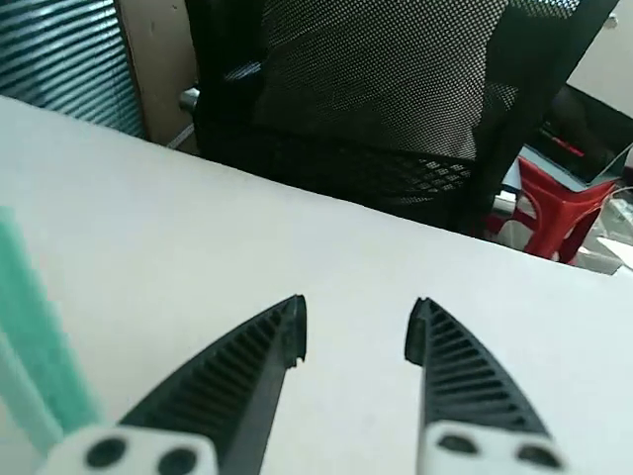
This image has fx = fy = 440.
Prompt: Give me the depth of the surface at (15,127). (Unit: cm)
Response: 39.3 centimetres

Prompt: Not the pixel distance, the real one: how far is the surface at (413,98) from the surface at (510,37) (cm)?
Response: 12.2 centimetres

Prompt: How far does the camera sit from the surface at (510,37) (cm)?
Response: 46.0 centimetres

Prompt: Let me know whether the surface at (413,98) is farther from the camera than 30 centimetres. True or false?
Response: true

